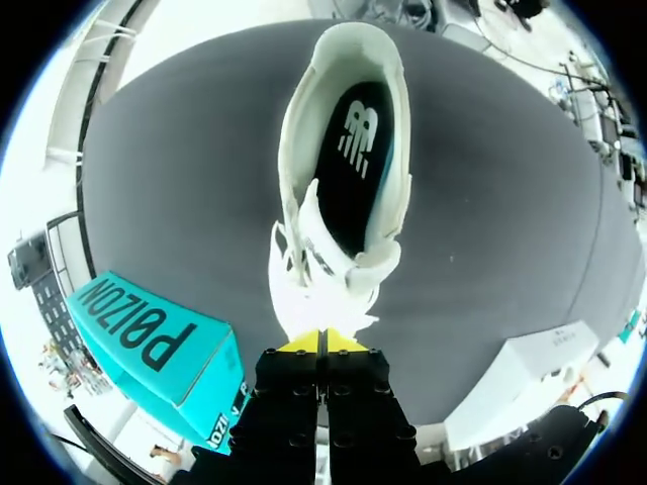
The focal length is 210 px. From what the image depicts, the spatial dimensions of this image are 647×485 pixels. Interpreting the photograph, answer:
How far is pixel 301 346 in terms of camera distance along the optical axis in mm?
91

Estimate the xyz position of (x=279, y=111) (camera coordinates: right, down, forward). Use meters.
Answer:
(-0.046, -0.141, 0.186)

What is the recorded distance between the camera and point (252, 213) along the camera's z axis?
8.83 inches

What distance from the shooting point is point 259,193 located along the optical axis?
0.216 meters

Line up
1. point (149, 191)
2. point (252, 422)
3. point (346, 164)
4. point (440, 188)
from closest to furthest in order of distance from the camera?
point (252, 422) < point (346, 164) < point (440, 188) < point (149, 191)

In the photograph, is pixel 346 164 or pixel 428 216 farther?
pixel 428 216

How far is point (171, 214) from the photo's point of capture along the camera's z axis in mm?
239

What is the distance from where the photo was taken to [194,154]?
0.209 m

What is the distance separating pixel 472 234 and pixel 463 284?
0.206ft

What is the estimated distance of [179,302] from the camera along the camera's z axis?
0.288 m

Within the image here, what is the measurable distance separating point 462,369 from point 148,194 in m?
0.582

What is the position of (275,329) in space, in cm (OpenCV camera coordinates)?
(-6.7, 11.2, 27.3)

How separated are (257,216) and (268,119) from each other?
0.107 meters

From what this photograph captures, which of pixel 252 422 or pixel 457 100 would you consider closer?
pixel 252 422

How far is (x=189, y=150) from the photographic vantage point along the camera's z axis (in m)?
0.208

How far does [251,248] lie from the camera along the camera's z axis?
238 millimetres

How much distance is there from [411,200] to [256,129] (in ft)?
0.585

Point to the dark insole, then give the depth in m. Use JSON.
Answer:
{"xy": [354, 172], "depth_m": 0.154}
